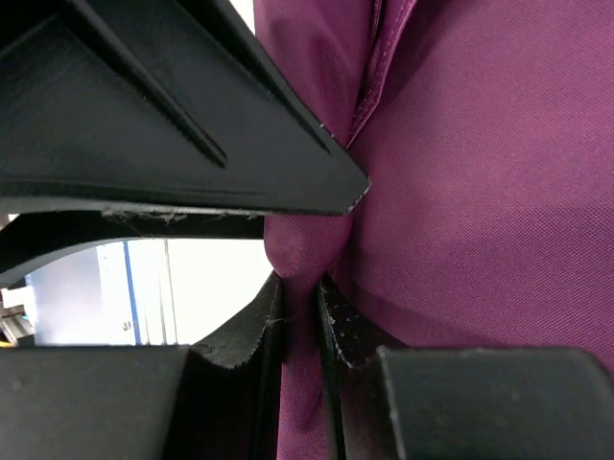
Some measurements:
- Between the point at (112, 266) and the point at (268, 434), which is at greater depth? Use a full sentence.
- Of the pair the point at (112, 266) and the point at (268, 434), the one farther out is the point at (112, 266).
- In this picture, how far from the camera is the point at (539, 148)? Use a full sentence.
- The point at (539, 148) is at a depth of 9.5 cm.
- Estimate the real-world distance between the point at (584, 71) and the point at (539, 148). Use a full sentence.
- The segment joining the point at (584, 71) and the point at (539, 148) has a length of 1.9 cm.
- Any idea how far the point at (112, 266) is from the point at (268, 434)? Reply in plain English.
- Straight-line distance, the point at (112, 266) to the point at (268, 434): 29.0 cm.
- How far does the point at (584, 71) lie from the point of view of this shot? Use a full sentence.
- Along the camera's viewing axis, the point at (584, 71) is 8.7 cm out.
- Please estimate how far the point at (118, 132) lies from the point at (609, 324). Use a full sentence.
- The distance from the point at (118, 132) to the point at (609, 324) is 12.0 cm.
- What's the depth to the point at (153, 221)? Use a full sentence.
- From the viewpoint of this photo, the point at (153, 221) is 14.1 cm away.
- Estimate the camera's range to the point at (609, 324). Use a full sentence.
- The picture puts the point at (609, 324) at a depth of 9.0 cm.
